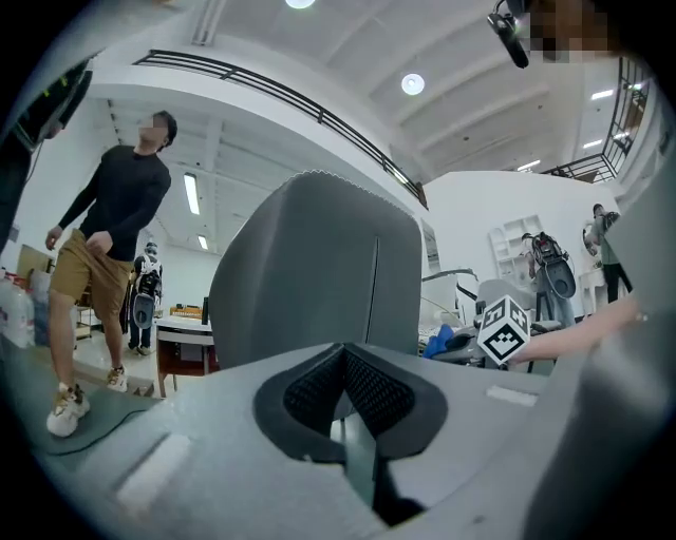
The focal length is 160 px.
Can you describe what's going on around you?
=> I'm in a bright, white-walled indoor space with a high ceiling and dark railings along an upper level. A person in a black top and tan shorts is walking on the left, and other people wearing backpack-like gear stand in the background. A large grey object is right in front of my gripper, and an arm reaches in from the right near a cube with black-and-white markers.
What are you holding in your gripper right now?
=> Nothing that I can see.
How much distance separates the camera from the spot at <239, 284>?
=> From the lens, the spot at <239, 284> is about 16.3cm away.
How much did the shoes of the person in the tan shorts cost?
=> I can't tell the price of the shoes from a photo.
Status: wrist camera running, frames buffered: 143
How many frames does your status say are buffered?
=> My status says 143 frames are buffered.
